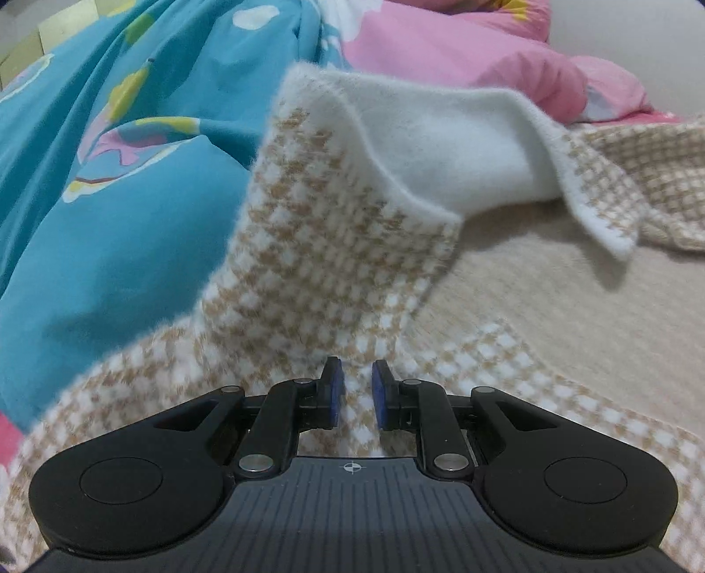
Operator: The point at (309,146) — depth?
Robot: Approximately 0.113m
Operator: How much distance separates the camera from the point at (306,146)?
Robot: Approximately 0.112m
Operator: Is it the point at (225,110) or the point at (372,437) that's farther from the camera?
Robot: The point at (225,110)
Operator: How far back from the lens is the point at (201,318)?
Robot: Approximately 0.125m
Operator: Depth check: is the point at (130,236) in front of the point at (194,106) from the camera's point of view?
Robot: Yes
